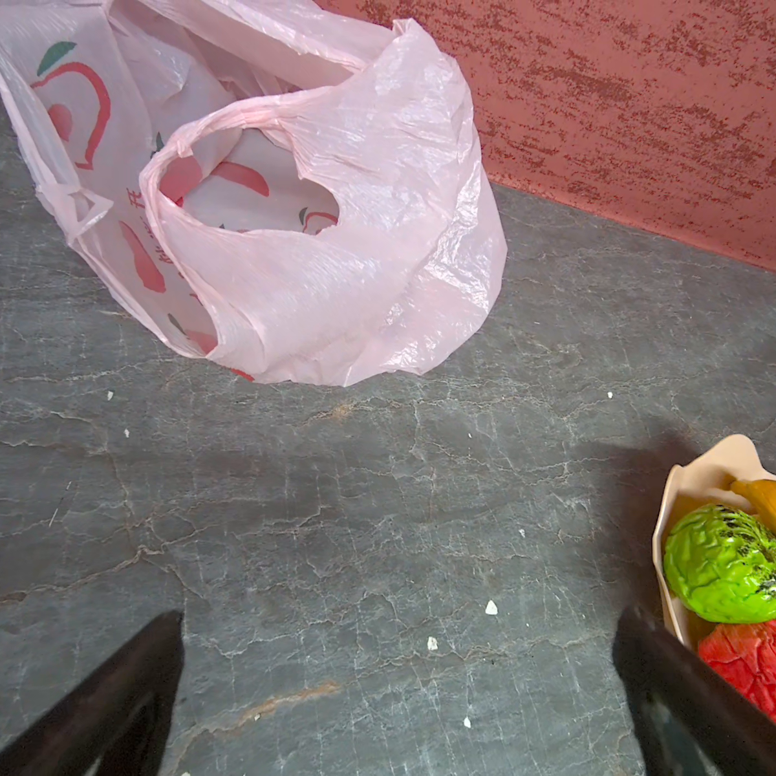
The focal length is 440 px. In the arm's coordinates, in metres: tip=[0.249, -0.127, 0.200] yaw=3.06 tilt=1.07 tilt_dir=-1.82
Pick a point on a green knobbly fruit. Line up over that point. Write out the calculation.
Green knobbly fruit: at (725, 559)
Going straight down, the gripper lands at: (294, 672)
Gap right in the picture ≈ 0.250 m
Gap up in the picture ≈ 0.054 m
Picture right, in the arm's axes = (cos(yaw), sin(yaw)) = (cos(3.06), sin(3.06)) = (-0.997, 0.082)
Picture up, in the arm's axes = (-sin(yaw), cos(yaw)) = (-0.082, -0.997)
Move = gap right × picture right + gap up × picture up = 0.250 × (-0.997, 0.082) + 0.054 × (-0.082, -0.997) = (-0.254, -0.033) m
Goal = tip + move = (0.249, -0.127) + (-0.254, -0.033) = (-0.005, -0.160) m
Length of the move = √((-0.254)² + (-0.033)²) = 0.256 m
Lined up already (within 0.02 m)? 0.256 ≥ 0.02, so no
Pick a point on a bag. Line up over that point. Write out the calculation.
Bag: at (264, 189)
Going straight down, the gripper lands at: (294, 672)
Gap right in the picture ≈ -0.075 m
Gap up in the picture ≈ 0.381 m
Picture right, in the arm's axes = (cos(yaw), sin(yaw)) = (cos(3.06), sin(3.06)) = (-0.997, 0.082)
Picture up, in the arm's axes = (-sin(yaw), cos(yaw)) = (-0.082, -0.997)
Move = gap right × picture right + gap up × picture up = -0.075 × (-0.997, 0.082) + 0.381 × (-0.082, -0.997) = (0.044, -0.386) m
Goal = tip + move = (0.249, -0.127) + (0.044, -0.386) = (0.293, -0.513) m
Length of the move = √(0.044² + (-0.386)²) = 0.388 m
Lined up already (within 0.02 m)? 0.388 ≥ 0.02, so no
